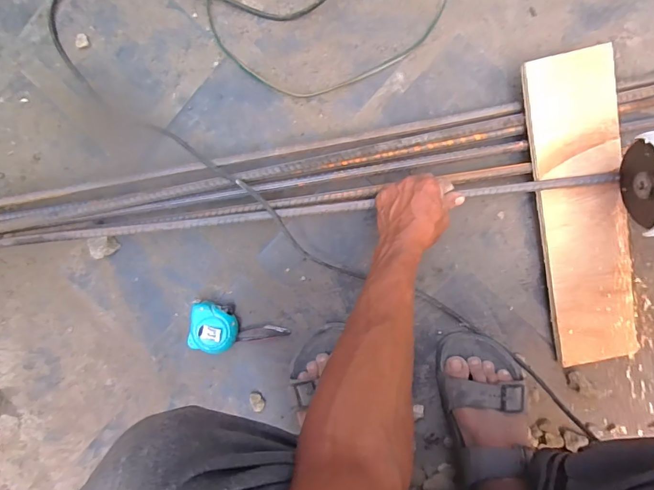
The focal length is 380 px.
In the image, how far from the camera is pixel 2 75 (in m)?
0.538

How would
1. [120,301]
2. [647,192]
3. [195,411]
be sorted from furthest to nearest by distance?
1. [120,301]
2. [647,192]
3. [195,411]

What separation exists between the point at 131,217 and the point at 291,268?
10.04 inches

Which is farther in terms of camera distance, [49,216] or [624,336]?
[624,336]

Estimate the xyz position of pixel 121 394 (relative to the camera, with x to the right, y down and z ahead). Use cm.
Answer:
(-32.6, 23.6, 58.5)

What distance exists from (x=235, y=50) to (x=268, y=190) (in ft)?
0.700

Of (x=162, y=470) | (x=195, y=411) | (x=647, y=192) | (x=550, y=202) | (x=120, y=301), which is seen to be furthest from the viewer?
(x=120, y=301)

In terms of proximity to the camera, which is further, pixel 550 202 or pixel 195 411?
pixel 550 202

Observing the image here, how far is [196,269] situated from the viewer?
0.569 m

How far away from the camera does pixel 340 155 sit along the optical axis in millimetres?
498

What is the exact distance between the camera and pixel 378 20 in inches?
20.91

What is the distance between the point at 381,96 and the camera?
1.777 feet

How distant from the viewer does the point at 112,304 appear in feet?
1.888

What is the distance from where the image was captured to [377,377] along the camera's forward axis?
299mm

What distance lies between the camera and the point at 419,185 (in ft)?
1.465

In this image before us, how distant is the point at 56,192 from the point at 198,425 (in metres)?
0.417

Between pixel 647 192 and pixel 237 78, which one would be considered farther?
pixel 237 78

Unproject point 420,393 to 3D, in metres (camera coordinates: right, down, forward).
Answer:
(0.136, 0.221, 0.579)

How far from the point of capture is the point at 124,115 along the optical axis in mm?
552

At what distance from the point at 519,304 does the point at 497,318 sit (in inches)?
1.43

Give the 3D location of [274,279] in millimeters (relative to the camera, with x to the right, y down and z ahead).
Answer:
(-80, 52, 565)

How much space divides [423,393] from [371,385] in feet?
1.068

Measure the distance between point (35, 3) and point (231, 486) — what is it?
68.2 cm
